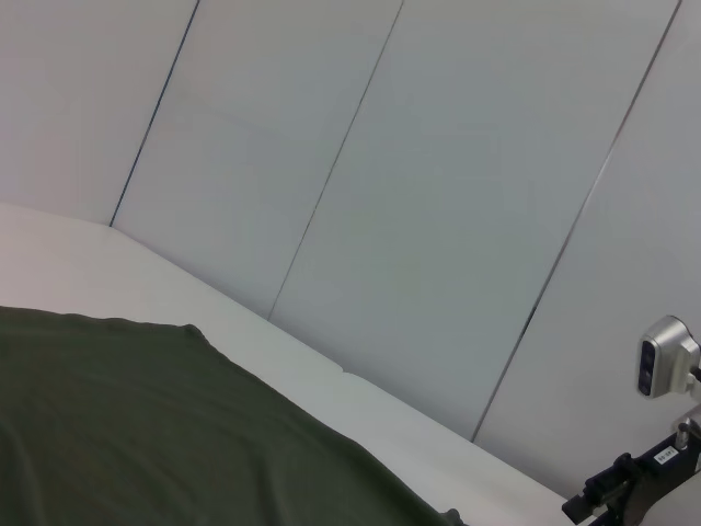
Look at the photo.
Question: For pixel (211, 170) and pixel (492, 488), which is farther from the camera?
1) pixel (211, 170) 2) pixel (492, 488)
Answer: 1)

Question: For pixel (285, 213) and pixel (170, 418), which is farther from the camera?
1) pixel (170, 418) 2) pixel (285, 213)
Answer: 2)

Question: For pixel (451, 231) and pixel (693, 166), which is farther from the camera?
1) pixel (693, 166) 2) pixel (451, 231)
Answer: 2)

